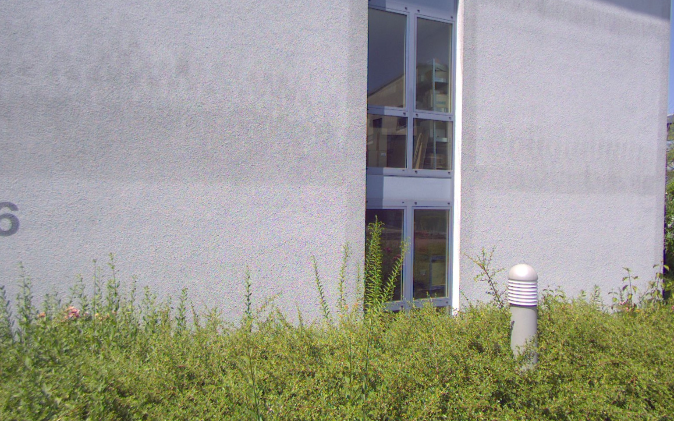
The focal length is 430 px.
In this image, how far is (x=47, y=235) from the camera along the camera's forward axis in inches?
203

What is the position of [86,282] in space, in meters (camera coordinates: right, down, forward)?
(-3.21, 0.89, 5.33)

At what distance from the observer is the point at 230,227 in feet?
20.0

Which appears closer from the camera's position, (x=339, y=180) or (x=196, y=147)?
(x=196, y=147)

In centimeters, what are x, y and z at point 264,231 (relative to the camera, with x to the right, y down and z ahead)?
(-107, 29, 633)

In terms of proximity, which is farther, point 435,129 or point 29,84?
point 435,129

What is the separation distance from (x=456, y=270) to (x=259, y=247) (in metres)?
3.70

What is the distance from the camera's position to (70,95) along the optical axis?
5192 millimetres

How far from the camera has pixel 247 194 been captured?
6218mm

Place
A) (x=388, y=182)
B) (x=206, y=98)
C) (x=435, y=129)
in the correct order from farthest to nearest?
(x=435, y=129) → (x=388, y=182) → (x=206, y=98)

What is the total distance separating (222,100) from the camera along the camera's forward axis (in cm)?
603

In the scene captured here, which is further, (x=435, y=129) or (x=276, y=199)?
(x=435, y=129)

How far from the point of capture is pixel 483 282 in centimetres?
813

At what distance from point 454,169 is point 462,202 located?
1.91 ft

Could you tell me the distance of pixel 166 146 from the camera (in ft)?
18.8

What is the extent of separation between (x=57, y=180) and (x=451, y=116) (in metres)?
6.31

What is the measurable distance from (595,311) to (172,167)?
8.94m

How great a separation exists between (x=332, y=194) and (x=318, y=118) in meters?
1.15

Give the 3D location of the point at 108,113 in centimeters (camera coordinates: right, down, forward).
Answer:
(-295, -121, 540)

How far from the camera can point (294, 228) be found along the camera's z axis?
6.55 m

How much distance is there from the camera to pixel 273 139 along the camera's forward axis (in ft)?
20.9

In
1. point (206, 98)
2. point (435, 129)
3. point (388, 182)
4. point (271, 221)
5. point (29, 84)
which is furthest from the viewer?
point (435, 129)

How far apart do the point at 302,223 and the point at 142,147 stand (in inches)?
97.9
